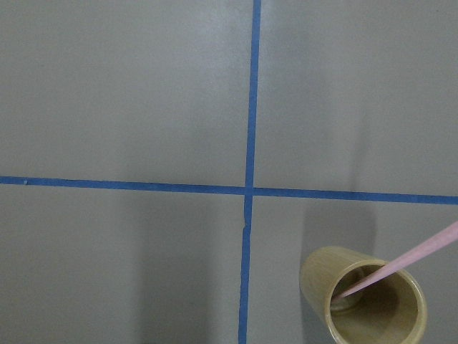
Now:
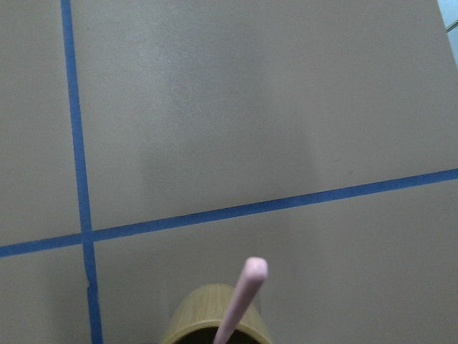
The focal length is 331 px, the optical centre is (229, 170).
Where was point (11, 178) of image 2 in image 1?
[200, 136]
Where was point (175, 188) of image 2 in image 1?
[320, 168]
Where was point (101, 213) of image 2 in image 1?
[261, 176]
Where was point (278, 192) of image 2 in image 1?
[400, 188]
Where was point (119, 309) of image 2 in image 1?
[264, 248]
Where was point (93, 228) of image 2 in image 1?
[253, 186]
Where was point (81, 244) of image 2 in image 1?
[243, 195]
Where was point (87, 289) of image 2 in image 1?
[243, 228]
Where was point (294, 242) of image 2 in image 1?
[406, 229]
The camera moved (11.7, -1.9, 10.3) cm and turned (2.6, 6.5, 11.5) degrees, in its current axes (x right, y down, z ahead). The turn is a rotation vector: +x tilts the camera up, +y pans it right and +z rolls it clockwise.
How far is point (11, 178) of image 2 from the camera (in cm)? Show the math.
Same point in image 1: (200, 136)
Lens distortion: small
With the camera's turn undone = (200, 136) rotated by (-2.6, -6.5, -11.5) degrees = (157, 161)
Disparity in x = 157 - 11 = 146 px
Pixels from centre = 157 - 229 = -72 px
Depth = (focal length · move right - pixels from centre · move ahead) / disparity = (331 · 11.7 - (-72) · 10.3) / 146 = (3872.7 - (-741.6)) / 146 = 4614.3 / 146 = 31.6 cm
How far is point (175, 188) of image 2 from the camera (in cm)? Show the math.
Same point in image 1: (320, 168)
Lens distortion: small
With the camera's turn undone = (320, 168) rotated by (-2.6, -6.5, -11.5) degrees = (280, 169)
Disparity in x = 280 - 175 = 105 px
Pixels from centre = 280 - 229 = 51 px
Depth = (focal length · move right - pixels from centre · move ahead) / disparity = (331 · 11.7 - 51 · 10.3) / 105 = (3872.7 - 525.3) / 105 = 3347.4 / 105 = 31.9 cm
